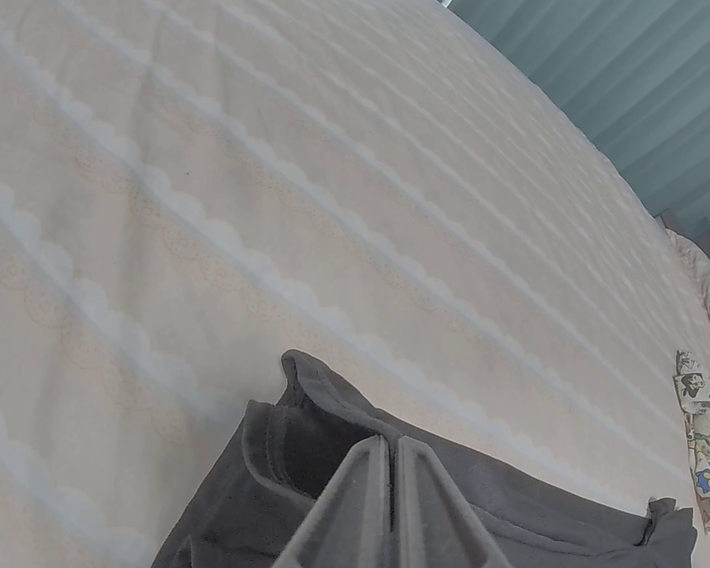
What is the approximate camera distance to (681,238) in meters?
0.983

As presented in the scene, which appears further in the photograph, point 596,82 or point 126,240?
point 596,82

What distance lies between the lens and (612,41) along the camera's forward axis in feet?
2.861

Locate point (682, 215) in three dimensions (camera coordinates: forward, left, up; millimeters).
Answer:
(1204, -1630, 333)

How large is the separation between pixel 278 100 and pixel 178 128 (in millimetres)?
99

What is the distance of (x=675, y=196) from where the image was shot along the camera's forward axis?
115.8cm

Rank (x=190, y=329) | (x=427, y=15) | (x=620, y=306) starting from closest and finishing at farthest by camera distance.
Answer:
(x=190, y=329) → (x=620, y=306) → (x=427, y=15)

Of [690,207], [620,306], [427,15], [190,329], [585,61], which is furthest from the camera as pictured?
[690,207]

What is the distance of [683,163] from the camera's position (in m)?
1.035

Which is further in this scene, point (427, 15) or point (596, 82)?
point (596, 82)

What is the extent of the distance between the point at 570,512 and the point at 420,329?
0.646 ft

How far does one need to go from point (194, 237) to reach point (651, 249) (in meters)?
1.048

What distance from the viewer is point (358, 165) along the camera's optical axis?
0.283 metres

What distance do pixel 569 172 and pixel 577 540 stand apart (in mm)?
657

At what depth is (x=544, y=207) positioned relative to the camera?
438 millimetres

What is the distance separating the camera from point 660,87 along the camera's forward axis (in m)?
0.887

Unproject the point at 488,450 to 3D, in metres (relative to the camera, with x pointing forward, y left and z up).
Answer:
(0.216, -0.093, -0.121)

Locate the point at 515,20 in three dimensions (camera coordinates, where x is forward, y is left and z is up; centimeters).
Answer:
(98.8, -59.8, 101.8)

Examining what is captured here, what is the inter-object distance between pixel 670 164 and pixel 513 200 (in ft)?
4.736

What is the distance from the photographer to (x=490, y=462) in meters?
0.205

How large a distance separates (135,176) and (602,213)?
775 mm

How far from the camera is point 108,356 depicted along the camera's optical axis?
0.141 metres
